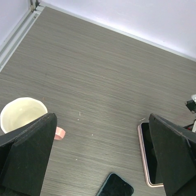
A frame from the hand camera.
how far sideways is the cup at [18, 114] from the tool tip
15.9 centimeters to the left, more or less.

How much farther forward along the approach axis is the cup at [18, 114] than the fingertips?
Approx. 8.7 centimeters.

